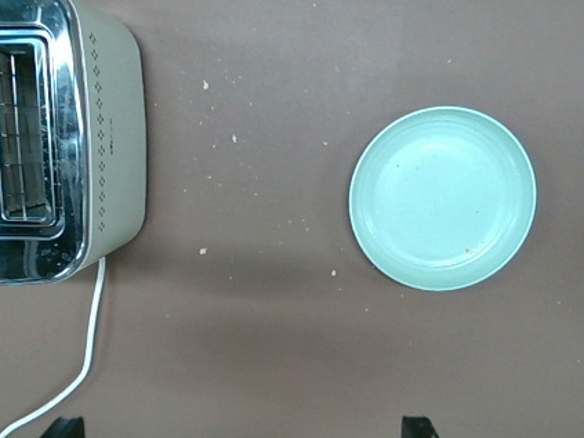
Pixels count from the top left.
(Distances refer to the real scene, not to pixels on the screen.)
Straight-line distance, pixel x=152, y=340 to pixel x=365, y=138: 0.339 m.
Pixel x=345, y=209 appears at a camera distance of 0.598 m.
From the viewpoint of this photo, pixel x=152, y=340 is 0.628 m away.
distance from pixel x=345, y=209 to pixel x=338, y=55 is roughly 0.165 m
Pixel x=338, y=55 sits 0.574 m from the camera.
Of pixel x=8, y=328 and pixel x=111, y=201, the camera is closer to pixel x=111, y=201.
